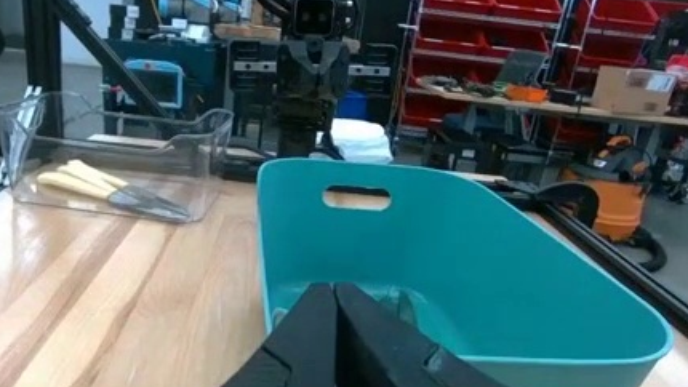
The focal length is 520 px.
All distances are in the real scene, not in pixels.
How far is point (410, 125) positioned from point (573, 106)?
1.00 m

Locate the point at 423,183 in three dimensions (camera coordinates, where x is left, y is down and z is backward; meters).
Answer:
(-0.066, -0.008, -0.456)

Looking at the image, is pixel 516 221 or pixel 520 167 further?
pixel 520 167

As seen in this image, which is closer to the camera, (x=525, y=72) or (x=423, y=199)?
(x=423, y=199)

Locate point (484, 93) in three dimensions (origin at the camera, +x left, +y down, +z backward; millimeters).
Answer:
(-817, -591, -3210)

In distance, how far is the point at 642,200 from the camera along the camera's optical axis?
293.0 centimetres

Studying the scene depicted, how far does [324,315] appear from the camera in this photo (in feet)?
0.28

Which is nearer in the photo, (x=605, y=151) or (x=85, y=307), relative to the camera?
(x=85, y=307)

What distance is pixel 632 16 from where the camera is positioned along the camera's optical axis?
387.7 cm

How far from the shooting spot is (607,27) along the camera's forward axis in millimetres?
3881

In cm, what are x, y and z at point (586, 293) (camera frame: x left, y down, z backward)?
(-13.7, 5.7, -31.0)

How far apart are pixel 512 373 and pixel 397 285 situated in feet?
0.89

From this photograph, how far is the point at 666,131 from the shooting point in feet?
10.36

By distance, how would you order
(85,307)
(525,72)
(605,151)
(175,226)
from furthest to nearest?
(525,72) > (605,151) > (175,226) > (85,307)

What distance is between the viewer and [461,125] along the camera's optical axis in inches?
123.47

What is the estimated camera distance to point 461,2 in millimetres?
3672

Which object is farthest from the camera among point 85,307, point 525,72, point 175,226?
point 525,72

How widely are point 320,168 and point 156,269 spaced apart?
0.578 ft

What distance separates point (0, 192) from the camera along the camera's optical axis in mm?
561

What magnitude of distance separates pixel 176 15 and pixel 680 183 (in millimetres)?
3530

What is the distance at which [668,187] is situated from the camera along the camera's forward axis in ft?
12.89

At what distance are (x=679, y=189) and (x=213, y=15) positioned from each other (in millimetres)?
3364

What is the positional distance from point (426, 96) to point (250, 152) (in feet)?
9.58
